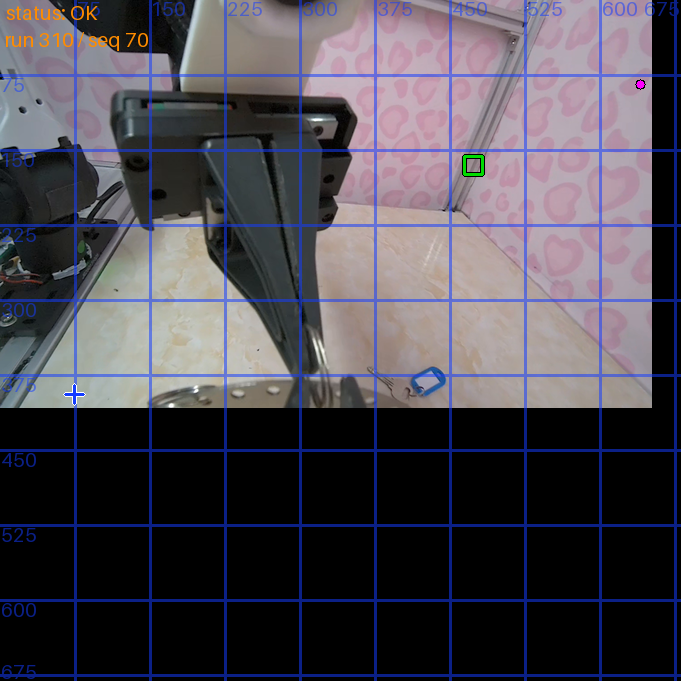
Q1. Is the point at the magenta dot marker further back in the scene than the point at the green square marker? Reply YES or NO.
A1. NO

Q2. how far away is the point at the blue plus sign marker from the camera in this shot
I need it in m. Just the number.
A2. 0.264

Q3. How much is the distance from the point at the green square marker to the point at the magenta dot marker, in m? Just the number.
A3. 0.325

